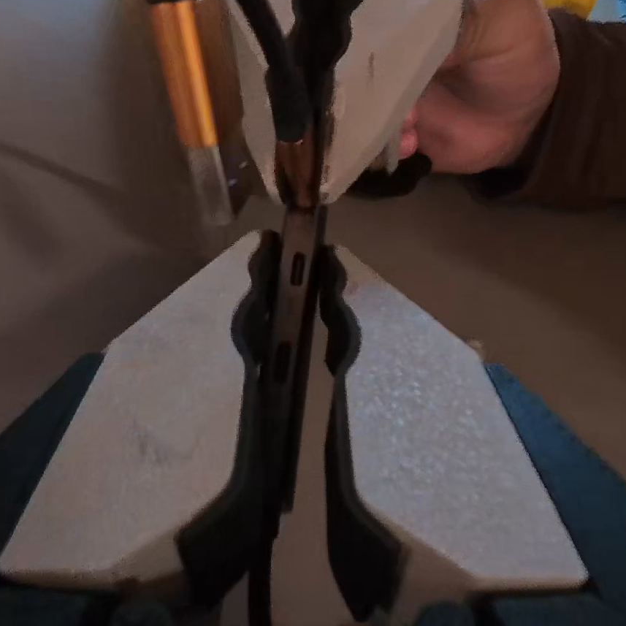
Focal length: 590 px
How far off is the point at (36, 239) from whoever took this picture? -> 19.6 centimeters
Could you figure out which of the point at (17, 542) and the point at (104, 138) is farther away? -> The point at (104, 138)
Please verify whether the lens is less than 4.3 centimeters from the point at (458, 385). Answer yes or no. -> No
